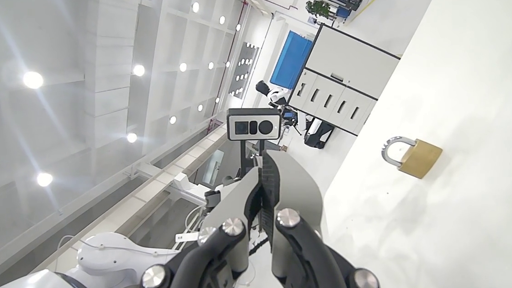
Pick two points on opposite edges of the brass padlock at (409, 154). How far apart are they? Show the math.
True size ≈ 4.3 cm
Edge pixels: (402, 171), (416, 139)
Apparent size = √((416 - 402)² + (171 - 139)²) = 35 px
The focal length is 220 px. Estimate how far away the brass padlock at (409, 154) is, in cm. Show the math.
Distance from the camera = focal length × true size / apparent size = 220 × 4.3 / 35 = 27.0 cm
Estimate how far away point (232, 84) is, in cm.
612.2
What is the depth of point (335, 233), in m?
0.46
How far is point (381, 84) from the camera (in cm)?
180.9
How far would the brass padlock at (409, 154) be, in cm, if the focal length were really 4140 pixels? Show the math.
Distance from the camera = focal length × true size / apparent size = 4140 × 4.3 / 35 = 508.6 cm
